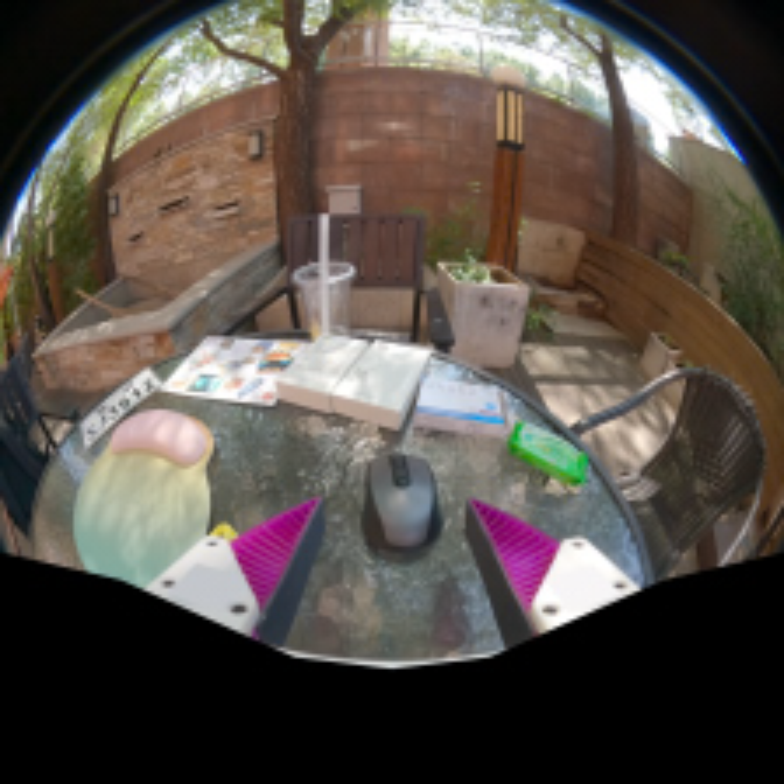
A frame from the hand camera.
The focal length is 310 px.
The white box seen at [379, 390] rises 26 millimeters from the table.
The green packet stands 17 millimeters high.
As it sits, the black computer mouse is 33 millimeters tall.
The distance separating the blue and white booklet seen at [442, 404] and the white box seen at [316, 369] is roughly 153 millimeters.
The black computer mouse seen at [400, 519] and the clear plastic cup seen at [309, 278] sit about 355 millimeters from each other.
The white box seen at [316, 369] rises 28 millimeters from the table.
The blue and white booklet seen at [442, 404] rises 17 millimeters from the table.
